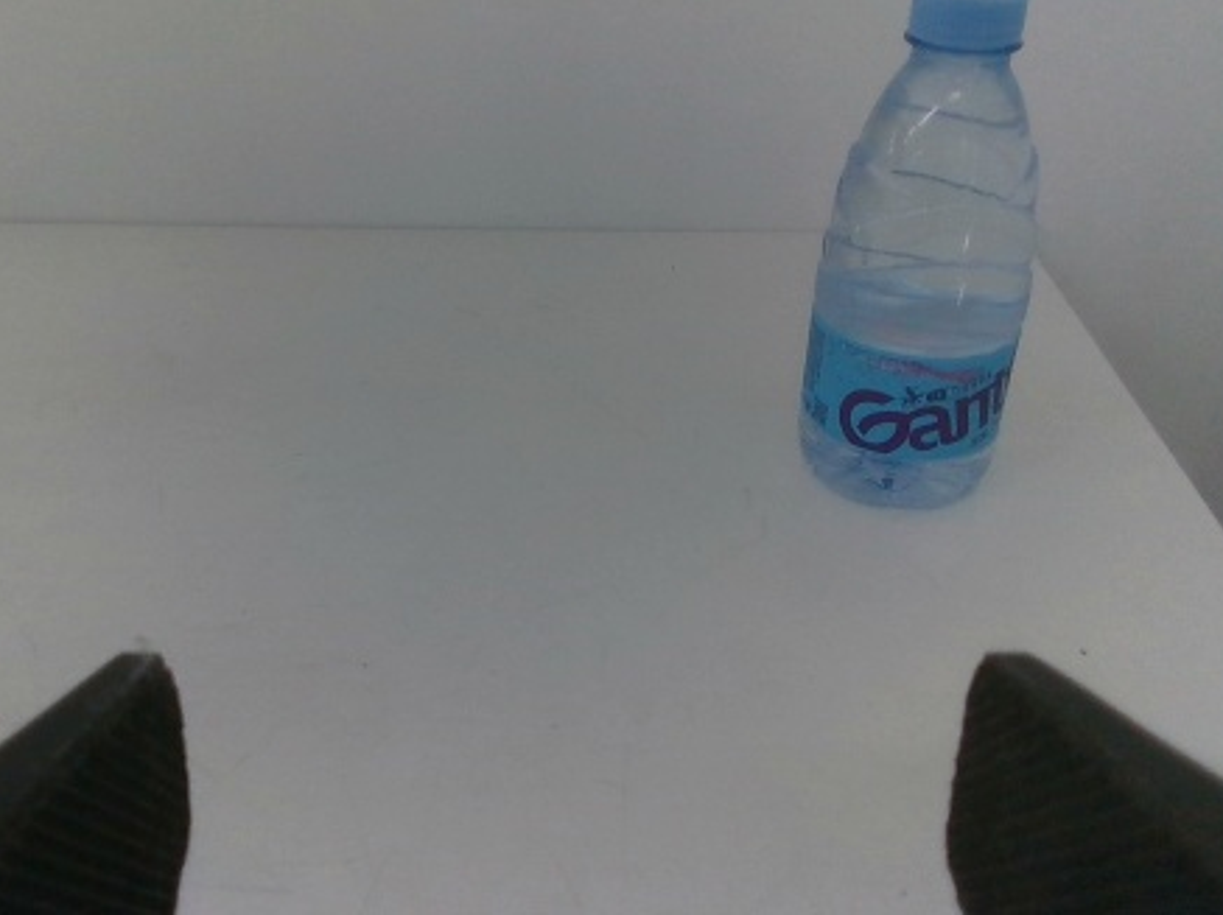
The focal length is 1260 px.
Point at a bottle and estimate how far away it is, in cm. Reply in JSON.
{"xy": [924, 275], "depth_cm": 38.9}
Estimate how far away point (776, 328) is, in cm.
54.8
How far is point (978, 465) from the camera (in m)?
0.426
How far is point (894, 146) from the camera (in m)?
0.385
